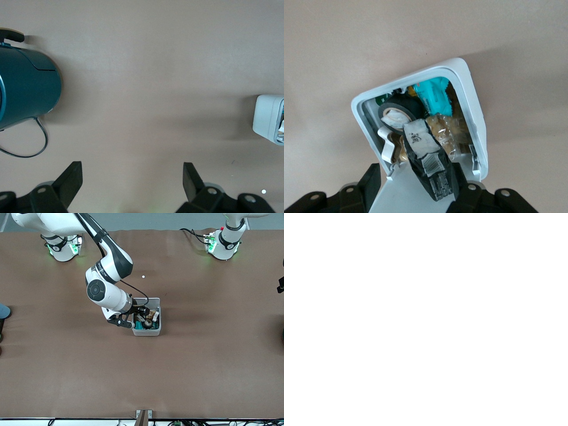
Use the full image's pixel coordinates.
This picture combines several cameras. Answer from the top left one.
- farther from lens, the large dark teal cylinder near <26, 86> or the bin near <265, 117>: bin
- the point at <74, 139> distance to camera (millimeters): 644
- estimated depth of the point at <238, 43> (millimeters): 581
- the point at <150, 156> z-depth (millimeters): 656
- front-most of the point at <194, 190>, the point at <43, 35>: point at <194, 190>
